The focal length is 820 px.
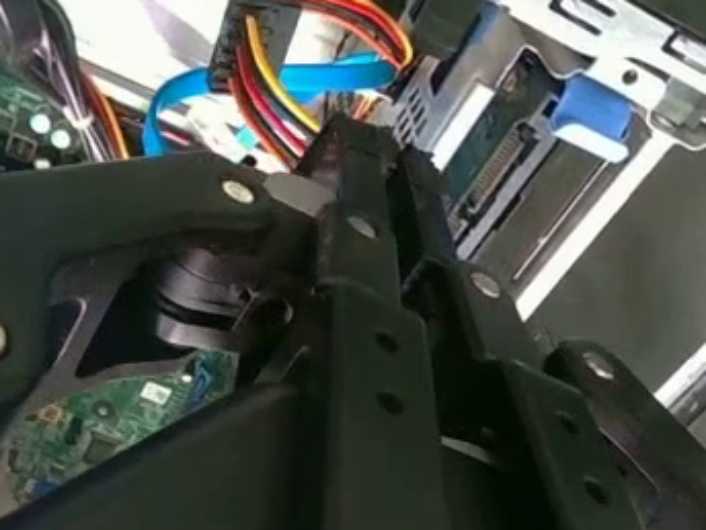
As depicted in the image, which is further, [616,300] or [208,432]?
[616,300]

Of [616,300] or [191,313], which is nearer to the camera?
[191,313]

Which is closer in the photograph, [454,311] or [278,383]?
[278,383]

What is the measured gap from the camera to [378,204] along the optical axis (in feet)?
0.41

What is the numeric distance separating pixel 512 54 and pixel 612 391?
9.0 cm

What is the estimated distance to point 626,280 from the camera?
0.892 ft

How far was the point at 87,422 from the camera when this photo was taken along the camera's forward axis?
0.42 metres

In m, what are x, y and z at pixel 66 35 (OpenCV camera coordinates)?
(-0.089, -0.071, 0.247)

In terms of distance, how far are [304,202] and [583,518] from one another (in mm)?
60

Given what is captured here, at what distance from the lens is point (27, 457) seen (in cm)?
43.1

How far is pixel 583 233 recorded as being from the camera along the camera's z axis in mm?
194

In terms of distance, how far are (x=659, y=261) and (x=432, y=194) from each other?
0.455 ft

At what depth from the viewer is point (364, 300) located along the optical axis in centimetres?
9.7

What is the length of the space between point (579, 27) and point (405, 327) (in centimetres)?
8.3

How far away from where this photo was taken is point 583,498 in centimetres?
8.4

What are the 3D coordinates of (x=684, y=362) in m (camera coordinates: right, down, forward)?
(0.081, 0.024, 0.203)

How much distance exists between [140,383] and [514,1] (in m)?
0.31

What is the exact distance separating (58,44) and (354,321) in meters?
0.19

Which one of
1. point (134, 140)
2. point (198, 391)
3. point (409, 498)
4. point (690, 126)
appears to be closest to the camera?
point (409, 498)

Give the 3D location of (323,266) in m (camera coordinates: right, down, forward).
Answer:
(-0.004, 0.000, 0.104)

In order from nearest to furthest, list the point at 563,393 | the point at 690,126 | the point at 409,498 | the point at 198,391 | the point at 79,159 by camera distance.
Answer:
the point at 409,498 → the point at 563,393 → the point at 690,126 → the point at 79,159 → the point at 198,391

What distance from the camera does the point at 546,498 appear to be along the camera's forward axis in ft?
0.27

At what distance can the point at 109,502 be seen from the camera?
0.219ft
